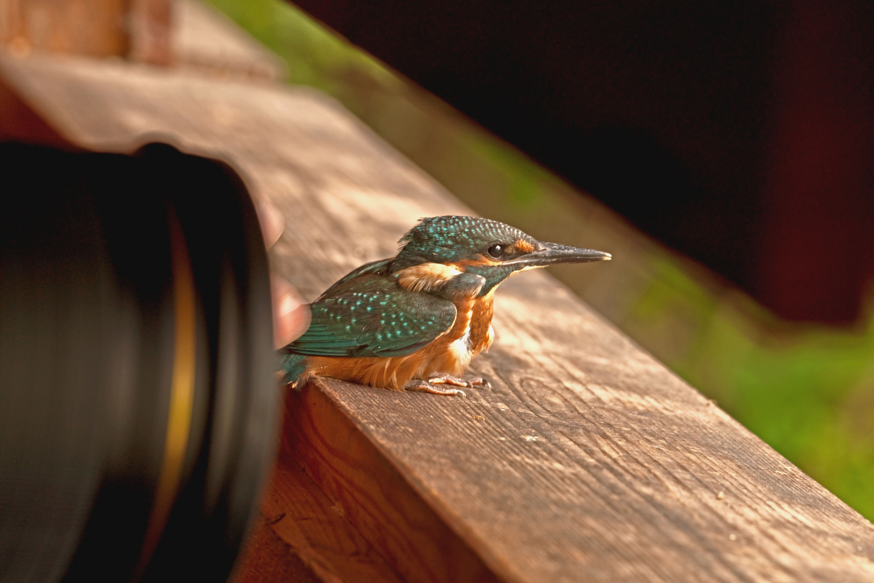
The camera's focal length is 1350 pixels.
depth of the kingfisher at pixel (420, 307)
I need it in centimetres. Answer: 39.8 cm
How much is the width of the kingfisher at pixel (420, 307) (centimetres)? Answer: 4.6 cm
